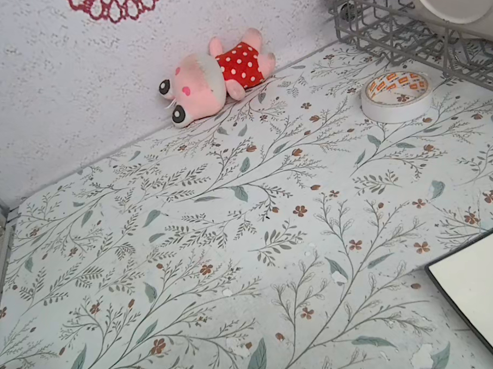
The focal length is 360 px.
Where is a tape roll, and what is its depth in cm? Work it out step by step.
Location: (398, 95)
Endpoints: (361, 97), (431, 97)
Apparent size = 431 - 361 = 70 px
Real size ~ 9.1 cm
Depth = focal length * real size / apparent size = 360 * 9.1 / 70 = 46.8 cm
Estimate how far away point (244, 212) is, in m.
0.466
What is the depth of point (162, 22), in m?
0.632
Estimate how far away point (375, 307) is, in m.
0.334
